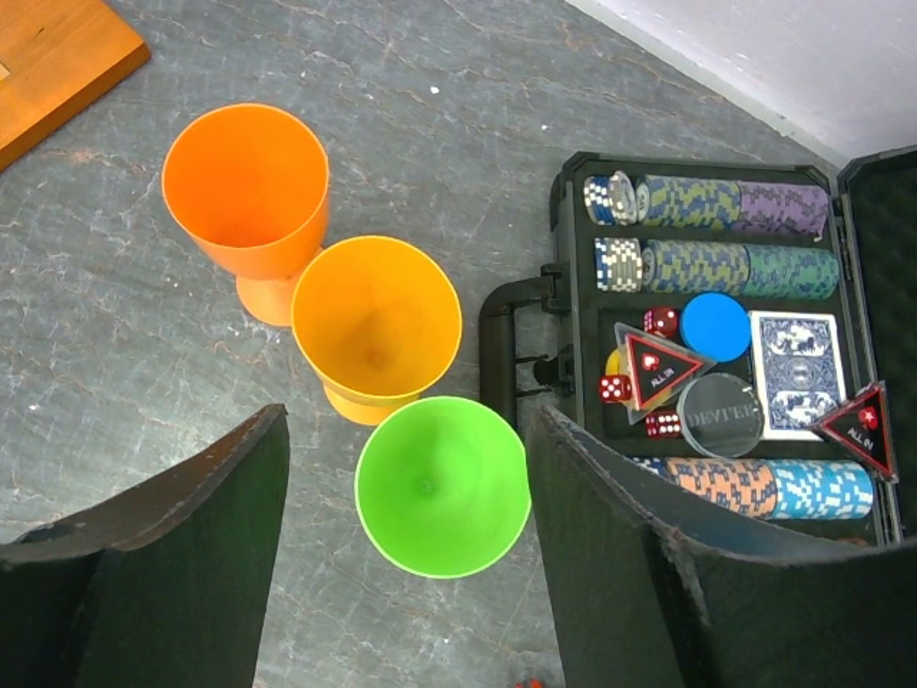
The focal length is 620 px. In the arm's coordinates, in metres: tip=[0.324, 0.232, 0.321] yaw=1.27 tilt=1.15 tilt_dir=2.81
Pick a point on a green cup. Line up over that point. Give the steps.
Green cup: at (440, 479)
Where the gripper would land: (385, 466)
Error right in the picture ≈ 0.033 m
Error up in the picture ≈ -0.004 m
Picture right, in the arm's axes = (cos(yaw), sin(yaw)) = (cos(1.27), sin(1.27)) = (0.296, 0.955)
Picture up, in the arm's axes = (-sin(yaw), cos(yaw)) = (-0.955, 0.296)
Move = error right · picture right + error up · picture up = 0.033 · (0.296, 0.955) + (-0.004) · (-0.955, 0.296) = (0.014, 0.030) m
New position = tip + move = (0.324, 0.232) + (0.014, 0.030) = (0.338, 0.262) m
Distance to move = √(0.014² + 0.030²) = 0.033 m
Lined up already (within 0.02 m)? 0.033 ≥ 0.02, so no
